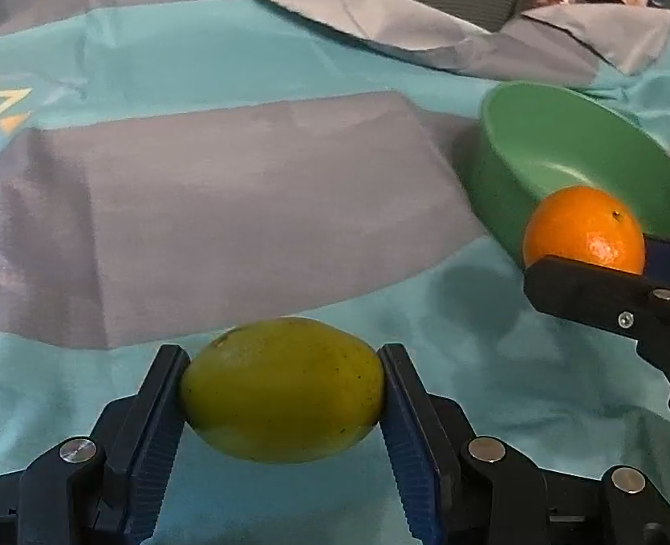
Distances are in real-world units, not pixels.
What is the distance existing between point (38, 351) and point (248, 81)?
12.12 inches

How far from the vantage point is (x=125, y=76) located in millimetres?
385

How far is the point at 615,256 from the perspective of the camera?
142 millimetres

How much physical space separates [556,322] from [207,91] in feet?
1.061

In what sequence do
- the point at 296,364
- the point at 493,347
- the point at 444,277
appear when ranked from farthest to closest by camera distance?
the point at 444,277
the point at 493,347
the point at 296,364

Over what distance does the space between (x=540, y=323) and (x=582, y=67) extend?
507 millimetres

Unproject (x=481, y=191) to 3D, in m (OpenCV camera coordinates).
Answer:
(0.097, -0.052, 0.314)

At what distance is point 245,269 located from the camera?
28.3cm

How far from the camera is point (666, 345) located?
0.107m

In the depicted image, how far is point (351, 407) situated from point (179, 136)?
270 millimetres

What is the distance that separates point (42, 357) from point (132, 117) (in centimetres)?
18.5

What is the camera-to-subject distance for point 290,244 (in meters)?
0.301

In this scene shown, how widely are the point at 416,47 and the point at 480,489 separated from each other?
0.510 meters

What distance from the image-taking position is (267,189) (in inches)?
12.74

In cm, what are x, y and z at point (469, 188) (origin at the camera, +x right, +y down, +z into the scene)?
(9.4, -5.7, 33.4)

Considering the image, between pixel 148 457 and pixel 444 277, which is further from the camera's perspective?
pixel 444 277

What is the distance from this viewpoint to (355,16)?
50.3cm

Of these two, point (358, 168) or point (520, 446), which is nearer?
point (520, 446)

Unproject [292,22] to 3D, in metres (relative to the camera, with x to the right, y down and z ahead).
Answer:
(-0.044, -0.279, 0.502)

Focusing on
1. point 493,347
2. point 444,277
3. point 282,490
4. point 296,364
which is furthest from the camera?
point 444,277

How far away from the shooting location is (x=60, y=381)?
0.660 feet

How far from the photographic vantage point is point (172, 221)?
29.1 cm

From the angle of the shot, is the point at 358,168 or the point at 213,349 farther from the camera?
the point at 358,168
